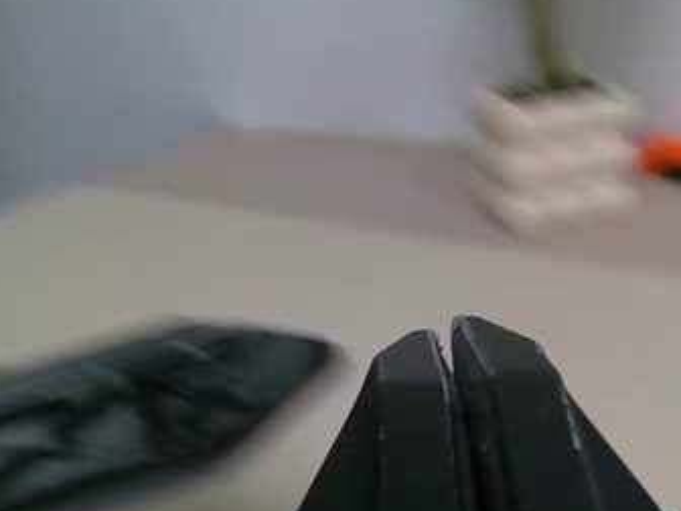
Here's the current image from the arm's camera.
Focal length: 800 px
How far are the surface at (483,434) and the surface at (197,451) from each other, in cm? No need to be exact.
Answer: About 6 cm apart.
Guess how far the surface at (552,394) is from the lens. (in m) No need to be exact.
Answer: It's roughly 0.07 m from the lens.
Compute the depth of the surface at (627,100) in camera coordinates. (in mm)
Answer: 478 mm, roughly.
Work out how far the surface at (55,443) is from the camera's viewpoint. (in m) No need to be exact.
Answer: About 0.11 m.
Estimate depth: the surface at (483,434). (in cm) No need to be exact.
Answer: Depth: 7 cm.
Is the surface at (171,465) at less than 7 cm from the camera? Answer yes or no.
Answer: No.
